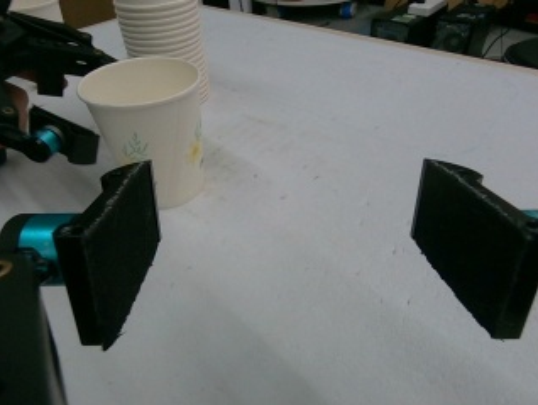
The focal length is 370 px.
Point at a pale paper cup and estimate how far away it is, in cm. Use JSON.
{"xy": [158, 114], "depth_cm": 20.5}
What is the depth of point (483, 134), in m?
0.296
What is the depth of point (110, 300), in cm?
8.0
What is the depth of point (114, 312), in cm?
8.1
